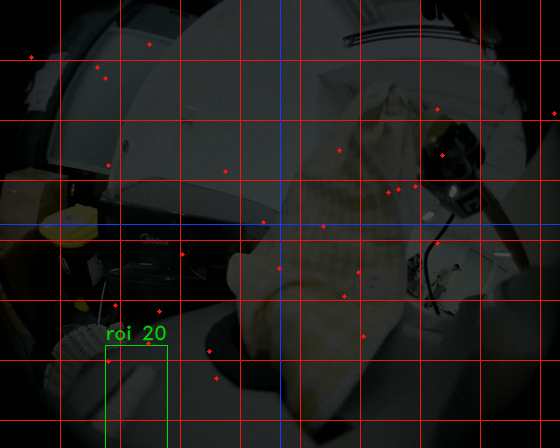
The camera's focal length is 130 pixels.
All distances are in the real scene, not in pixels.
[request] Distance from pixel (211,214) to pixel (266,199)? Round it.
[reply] The estimated distance from pixel (211,214) to pixel (266,199) is 0.99 m.
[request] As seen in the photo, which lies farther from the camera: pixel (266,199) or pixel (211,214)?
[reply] Comparing pixel (211,214) and pixel (266,199), the more distant object is pixel (266,199).
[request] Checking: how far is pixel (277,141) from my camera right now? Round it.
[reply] The distance between the lens and pixel (277,141) is 1.01 m.
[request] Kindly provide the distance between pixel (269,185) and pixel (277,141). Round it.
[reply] Straight-line distance, pixel (269,185) to pixel (277,141): 0.40 m.
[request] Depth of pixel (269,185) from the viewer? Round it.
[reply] From the viewpoint of this photo, pixel (269,185) is 1.14 m away.
